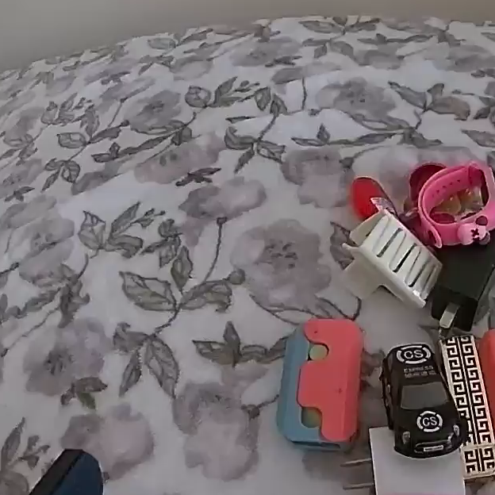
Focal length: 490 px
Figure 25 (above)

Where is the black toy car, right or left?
right

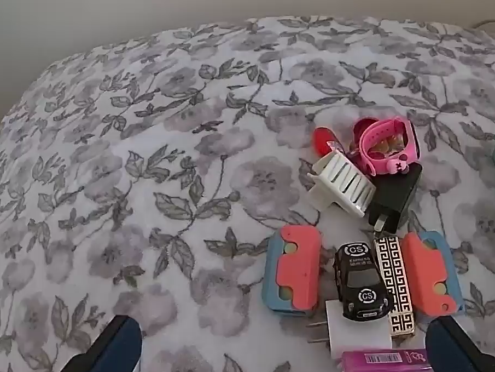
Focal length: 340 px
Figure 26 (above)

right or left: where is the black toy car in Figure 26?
right

